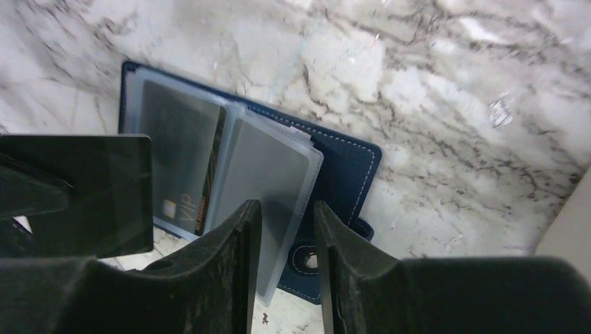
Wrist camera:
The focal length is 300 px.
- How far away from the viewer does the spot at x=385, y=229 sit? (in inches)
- The depth is 6.4 inches.
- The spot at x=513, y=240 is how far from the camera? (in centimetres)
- Approximately 14.5 centimetres.
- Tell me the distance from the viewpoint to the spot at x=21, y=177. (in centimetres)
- About 11.9 centimetres from the camera.
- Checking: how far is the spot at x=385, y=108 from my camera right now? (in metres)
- That's 0.147 metres.
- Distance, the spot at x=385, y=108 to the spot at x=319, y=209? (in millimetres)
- Roughly 61 millimetres.
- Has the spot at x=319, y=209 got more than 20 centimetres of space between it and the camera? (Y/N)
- N
